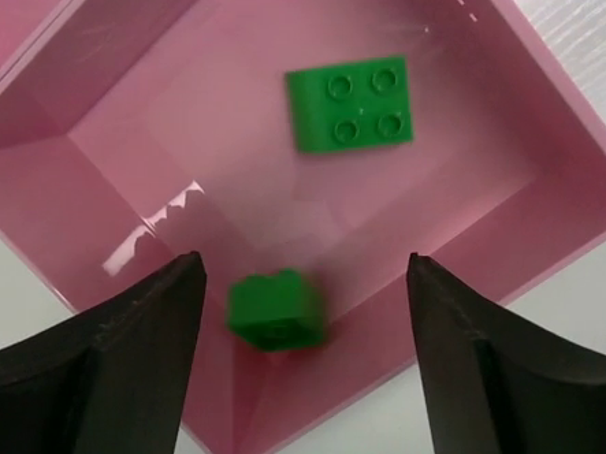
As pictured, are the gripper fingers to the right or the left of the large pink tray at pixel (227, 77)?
Right

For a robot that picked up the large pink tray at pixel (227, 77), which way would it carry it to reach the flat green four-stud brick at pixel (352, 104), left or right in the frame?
Right

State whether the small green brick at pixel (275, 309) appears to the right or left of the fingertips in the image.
Left

